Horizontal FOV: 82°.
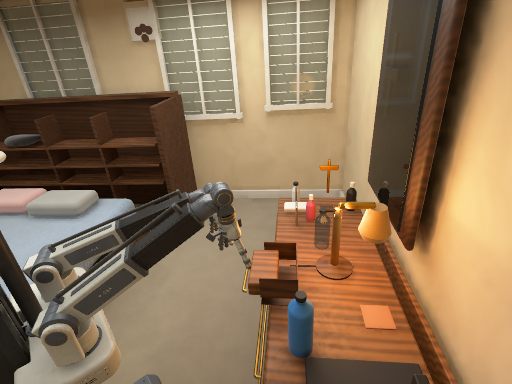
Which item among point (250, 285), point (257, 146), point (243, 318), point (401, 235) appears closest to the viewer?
point (250, 285)

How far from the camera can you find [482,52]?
105.0 cm

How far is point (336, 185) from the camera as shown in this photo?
3.961m

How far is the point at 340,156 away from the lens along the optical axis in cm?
377.4

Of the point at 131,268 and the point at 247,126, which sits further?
the point at 247,126

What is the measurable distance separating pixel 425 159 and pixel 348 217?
0.907 m

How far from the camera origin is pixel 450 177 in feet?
4.166

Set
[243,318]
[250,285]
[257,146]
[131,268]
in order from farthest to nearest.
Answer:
[257,146] > [243,318] > [250,285] > [131,268]

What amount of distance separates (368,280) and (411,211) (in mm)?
427

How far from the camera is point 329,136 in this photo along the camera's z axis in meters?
3.674

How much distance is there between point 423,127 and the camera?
1256 millimetres

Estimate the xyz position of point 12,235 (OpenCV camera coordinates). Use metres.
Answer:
(-2.093, 0.374, 2.528)

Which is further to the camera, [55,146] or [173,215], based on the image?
[55,146]

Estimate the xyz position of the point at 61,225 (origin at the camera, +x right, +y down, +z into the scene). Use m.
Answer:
(-1.738, 0.299, 2.628)

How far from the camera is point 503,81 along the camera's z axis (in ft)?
3.110

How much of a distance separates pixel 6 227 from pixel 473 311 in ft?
11.308

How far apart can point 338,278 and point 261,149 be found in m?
2.531

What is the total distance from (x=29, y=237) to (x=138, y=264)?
88.01 inches

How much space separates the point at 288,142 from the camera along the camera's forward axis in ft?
12.347

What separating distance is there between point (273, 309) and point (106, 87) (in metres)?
3.543

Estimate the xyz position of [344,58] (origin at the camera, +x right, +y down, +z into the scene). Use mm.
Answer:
(983, -1482, 3266)

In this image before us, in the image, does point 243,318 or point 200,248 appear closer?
point 243,318

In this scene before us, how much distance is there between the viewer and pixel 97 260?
256.4 cm
